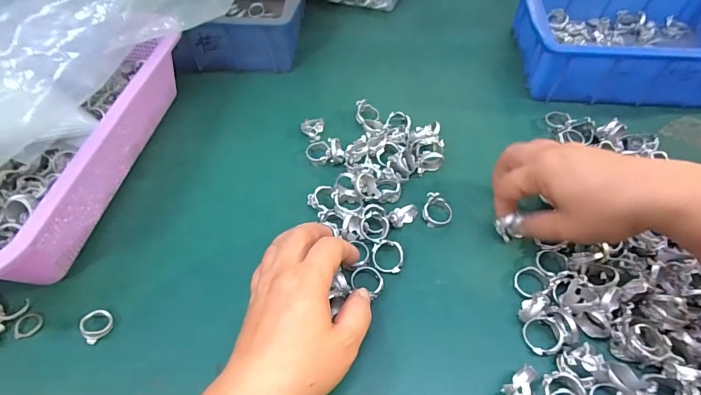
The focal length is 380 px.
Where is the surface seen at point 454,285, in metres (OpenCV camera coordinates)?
(0.083, 0.071, 0.305)

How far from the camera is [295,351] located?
0.681 ft

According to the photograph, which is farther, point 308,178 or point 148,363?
point 308,178

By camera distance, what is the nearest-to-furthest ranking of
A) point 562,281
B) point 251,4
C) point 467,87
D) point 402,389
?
point 402,389
point 562,281
point 467,87
point 251,4

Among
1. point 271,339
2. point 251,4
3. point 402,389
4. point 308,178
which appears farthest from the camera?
point 251,4

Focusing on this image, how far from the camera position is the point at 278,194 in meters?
0.362

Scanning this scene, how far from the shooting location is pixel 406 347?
0.278 m

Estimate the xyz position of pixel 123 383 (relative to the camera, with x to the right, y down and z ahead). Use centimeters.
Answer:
(-16.3, 13.4, 27.2)

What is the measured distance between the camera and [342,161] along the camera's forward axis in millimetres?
376

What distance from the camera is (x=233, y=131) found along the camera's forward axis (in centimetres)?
40.0

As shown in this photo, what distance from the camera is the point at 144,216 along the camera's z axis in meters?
0.346

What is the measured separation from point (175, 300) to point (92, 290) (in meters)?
0.069

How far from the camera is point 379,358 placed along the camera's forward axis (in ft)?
0.897

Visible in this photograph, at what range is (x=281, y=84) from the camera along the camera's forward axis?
0.451 metres

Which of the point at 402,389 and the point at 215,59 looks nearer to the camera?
the point at 402,389

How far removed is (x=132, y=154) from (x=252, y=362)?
264 millimetres

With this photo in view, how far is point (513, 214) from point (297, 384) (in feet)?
0.695

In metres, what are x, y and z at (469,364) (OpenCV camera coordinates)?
(0.085, 0.119, 0.270)

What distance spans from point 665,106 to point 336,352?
43.5 cm

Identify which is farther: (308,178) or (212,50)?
(212,50)

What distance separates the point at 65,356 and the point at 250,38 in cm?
34.0

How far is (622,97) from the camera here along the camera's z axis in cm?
40.7

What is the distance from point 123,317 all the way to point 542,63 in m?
0.452
